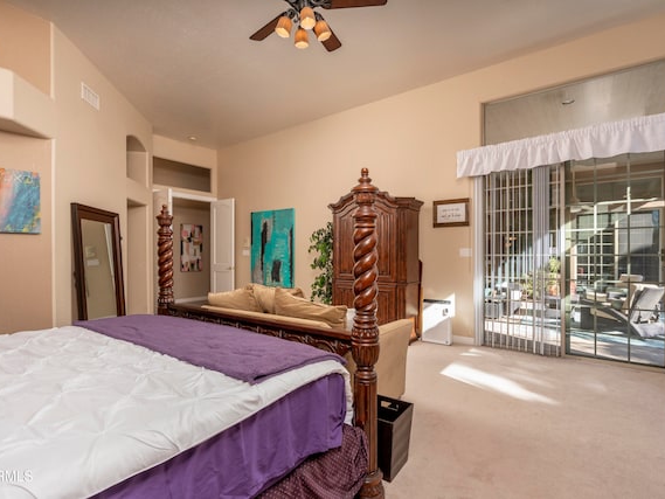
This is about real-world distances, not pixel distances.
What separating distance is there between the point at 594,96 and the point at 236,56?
3.86m

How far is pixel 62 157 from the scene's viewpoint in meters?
3.56

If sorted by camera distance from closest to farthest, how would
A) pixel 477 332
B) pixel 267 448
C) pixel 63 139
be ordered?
pixel 267 448, pixel 63 139, pixel 477 332

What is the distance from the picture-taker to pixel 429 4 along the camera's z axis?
10.7 feet

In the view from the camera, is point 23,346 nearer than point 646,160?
Yes

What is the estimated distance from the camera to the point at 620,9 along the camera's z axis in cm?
344

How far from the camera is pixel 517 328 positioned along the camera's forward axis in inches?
168

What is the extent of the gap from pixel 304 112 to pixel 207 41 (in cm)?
214

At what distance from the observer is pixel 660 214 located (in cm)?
359

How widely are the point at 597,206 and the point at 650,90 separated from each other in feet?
3.85

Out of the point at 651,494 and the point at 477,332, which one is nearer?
the point at 651,494

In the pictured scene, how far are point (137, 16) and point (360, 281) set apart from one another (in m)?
3.38

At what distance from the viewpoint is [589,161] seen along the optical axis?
395 cm

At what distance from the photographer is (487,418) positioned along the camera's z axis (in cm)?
253

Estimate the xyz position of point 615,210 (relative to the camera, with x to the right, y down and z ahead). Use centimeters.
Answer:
(288, -39, 381)

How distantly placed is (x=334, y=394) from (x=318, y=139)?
5.03m

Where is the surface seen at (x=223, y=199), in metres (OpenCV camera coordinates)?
(-2.21, -1.02, 7.35)

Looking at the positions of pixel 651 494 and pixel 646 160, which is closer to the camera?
pixel 651 494

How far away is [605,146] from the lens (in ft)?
12.0

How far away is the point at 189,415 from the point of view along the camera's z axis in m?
1.04

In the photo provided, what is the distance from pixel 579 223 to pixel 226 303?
12.2 feet

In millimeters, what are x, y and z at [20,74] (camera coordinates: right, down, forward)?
(-2800, -1571, 3202)

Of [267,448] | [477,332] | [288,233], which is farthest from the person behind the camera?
[288,233]
